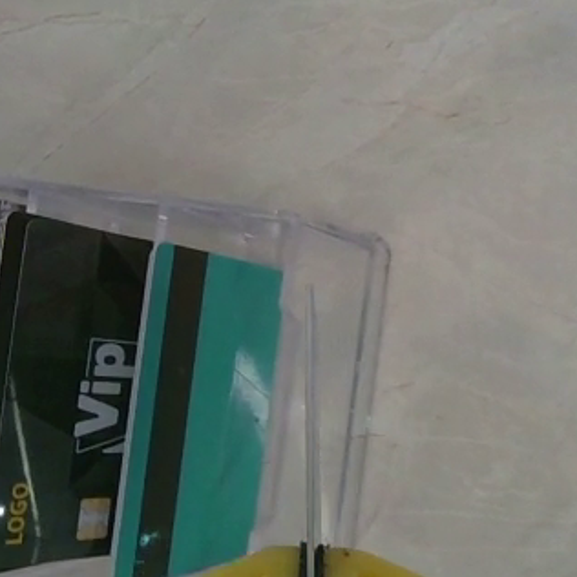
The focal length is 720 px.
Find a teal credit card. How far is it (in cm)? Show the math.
Pixel: (187, 504)
Endpoints: (178, 575), (222, 257)
Span in pixels = sqrt((222 - 178)^2 + (575 - 257)^2) = 321 px
Physical span: about 8.4 cm
Depth = focal length * physical span / span in pixels = 720 * 8.4 / 321 = 18.8 cm
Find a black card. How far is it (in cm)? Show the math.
Pixel: (46, 437)
Endpoints: (29, 565), (74, 225)
Span in pixels = sqrt((74 - 29)^2 + (565 - 225)^2) = 343 px
Physical span: about 8.6 cm
Depth = focal length * physical span / span in pixels = 720 * 8.6 / 343 = 18.1 cm
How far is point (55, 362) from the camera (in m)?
0.179
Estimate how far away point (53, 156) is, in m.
0.242
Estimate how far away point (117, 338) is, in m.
0.189
